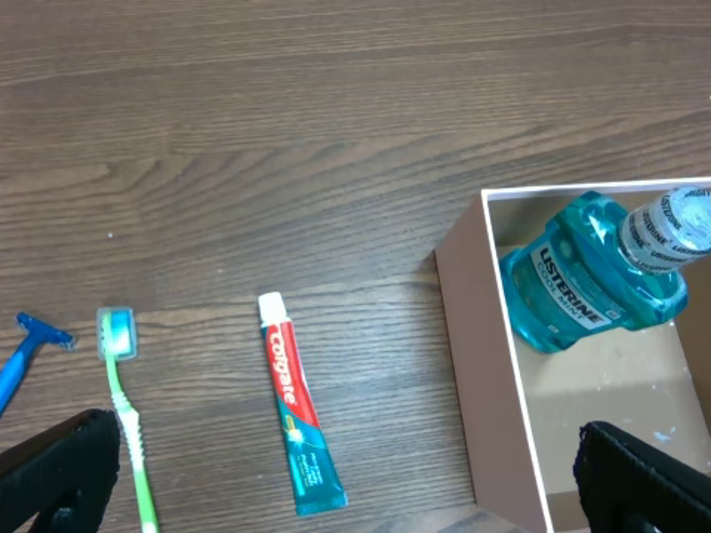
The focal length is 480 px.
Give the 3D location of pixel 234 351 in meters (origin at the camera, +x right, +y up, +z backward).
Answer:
(-0.085, -0.060, -0.335)

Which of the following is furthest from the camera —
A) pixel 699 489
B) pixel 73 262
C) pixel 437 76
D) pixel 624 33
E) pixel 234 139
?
pixel 624 33

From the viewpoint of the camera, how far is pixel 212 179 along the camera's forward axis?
0.374m

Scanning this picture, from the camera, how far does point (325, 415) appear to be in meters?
0.329

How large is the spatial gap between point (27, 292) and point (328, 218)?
22.1cm

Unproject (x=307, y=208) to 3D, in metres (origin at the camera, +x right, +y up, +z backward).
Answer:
(-0.038, 0.045, -0.374)

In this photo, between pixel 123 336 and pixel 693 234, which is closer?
pixel 693 234

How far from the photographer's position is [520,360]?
354 mm

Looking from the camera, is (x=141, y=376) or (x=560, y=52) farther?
(x=560, y=52)

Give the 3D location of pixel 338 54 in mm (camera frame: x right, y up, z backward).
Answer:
(-15, 188, -424)

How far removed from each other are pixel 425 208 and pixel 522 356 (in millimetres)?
134

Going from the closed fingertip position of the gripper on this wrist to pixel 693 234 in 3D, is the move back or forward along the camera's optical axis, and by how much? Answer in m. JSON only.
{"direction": "forward", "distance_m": 0.113}

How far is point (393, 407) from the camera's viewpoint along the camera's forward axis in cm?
33.5

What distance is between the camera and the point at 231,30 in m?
0.420

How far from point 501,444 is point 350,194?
211 mm

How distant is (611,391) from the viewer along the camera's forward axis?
13.96 inches

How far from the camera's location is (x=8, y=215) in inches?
13.68

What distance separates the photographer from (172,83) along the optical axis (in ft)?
1.302

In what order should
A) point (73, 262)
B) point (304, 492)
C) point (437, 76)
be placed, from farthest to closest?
1. point (437, 76)
2. point (73, 262)
3. point (304, 492)

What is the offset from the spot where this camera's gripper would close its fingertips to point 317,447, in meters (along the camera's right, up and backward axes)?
(-0.021, -0.082, -0.211)

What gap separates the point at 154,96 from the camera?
15.42 inches

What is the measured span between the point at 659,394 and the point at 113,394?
0.388m

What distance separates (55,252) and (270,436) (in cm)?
20.4

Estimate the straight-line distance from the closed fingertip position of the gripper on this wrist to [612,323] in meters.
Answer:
0.220

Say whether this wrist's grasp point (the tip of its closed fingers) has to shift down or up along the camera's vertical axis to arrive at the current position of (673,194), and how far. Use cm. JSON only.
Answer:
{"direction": "up", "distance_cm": 6.6}

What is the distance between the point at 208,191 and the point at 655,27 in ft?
1.498

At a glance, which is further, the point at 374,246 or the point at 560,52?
the point at 560,52
